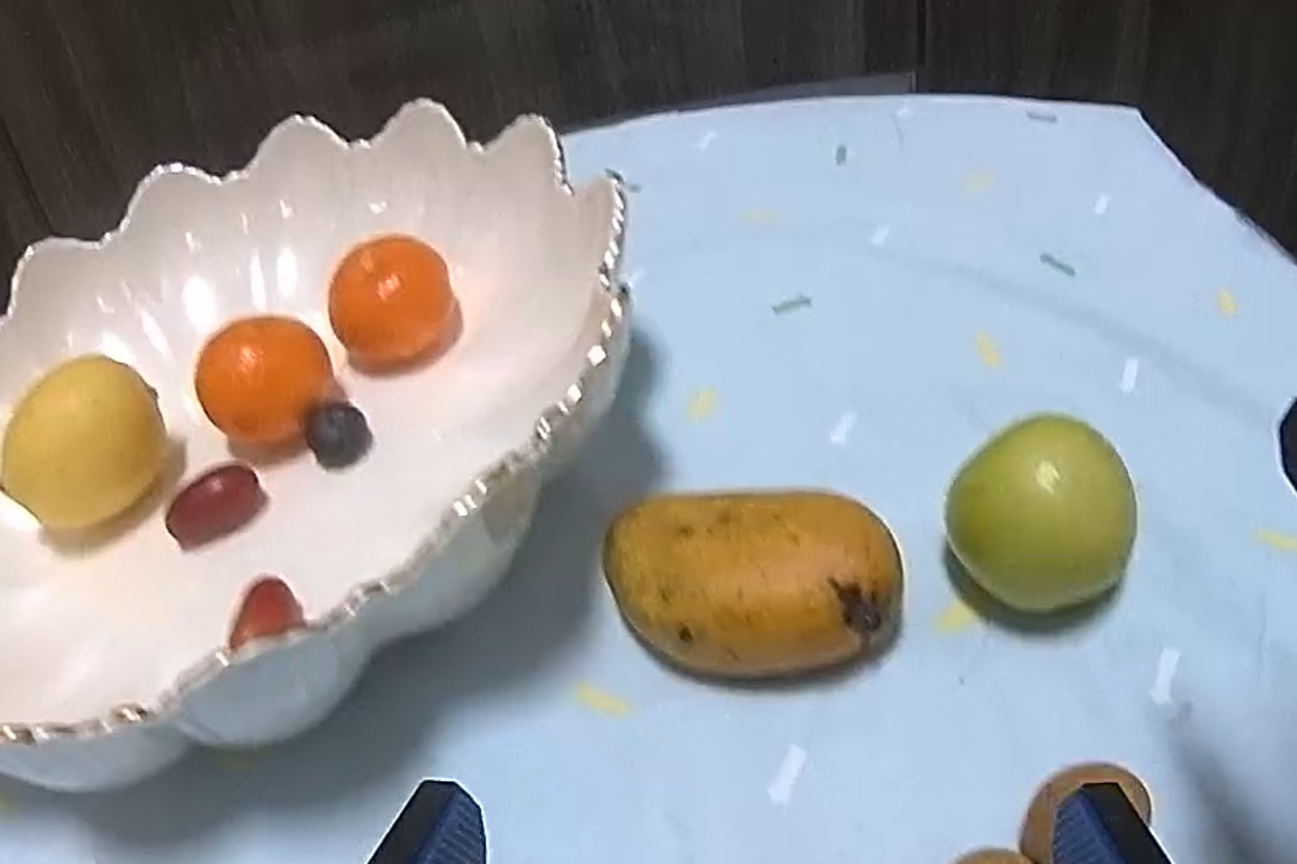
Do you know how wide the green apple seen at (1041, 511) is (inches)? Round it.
2 in
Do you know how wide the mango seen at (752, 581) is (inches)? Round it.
2 in
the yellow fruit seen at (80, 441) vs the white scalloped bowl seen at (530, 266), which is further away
the white scalloped bowl
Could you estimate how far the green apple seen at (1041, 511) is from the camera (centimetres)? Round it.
21 cm
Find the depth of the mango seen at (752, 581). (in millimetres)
214 mm
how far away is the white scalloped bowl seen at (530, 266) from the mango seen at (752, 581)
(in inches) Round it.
6 in
